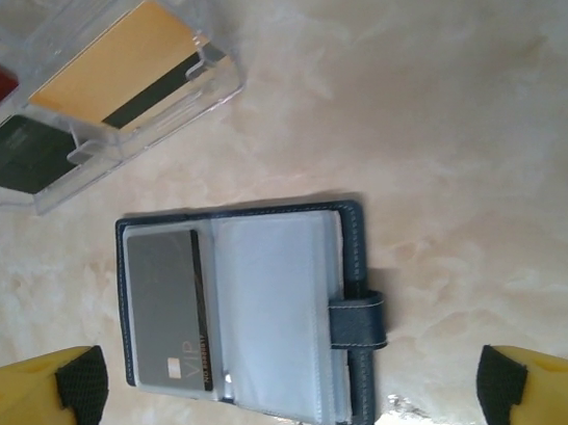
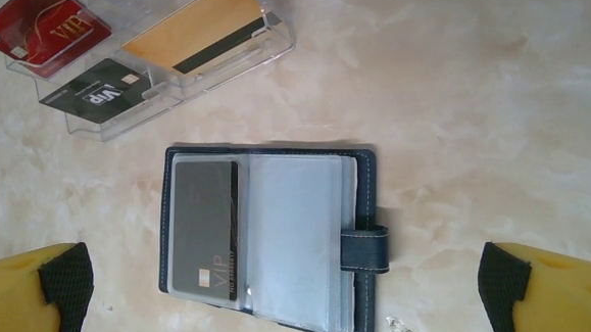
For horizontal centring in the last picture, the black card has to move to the right.
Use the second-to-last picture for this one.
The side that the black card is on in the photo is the left.
